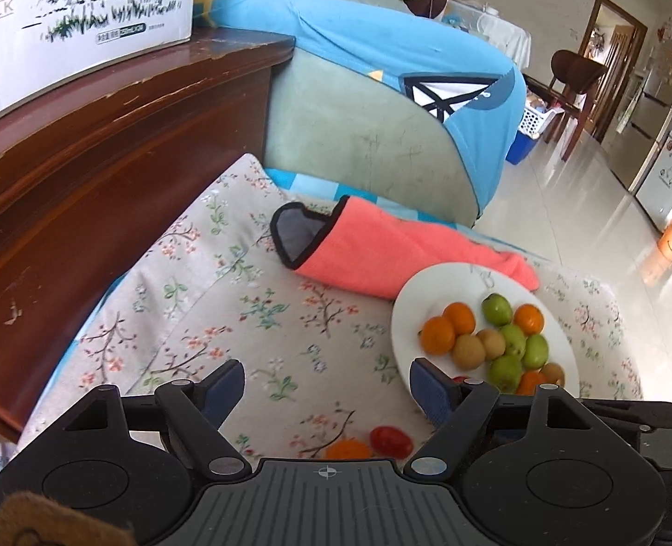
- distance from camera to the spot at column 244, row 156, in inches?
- 15.0 in
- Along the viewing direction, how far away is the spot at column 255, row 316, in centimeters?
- 27.5 cm
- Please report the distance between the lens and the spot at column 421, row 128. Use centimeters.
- 38.6 cm
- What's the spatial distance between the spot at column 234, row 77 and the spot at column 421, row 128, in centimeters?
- 22.7 cm
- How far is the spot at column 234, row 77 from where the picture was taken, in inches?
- 10.7 in
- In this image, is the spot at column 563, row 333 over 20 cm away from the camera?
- yes
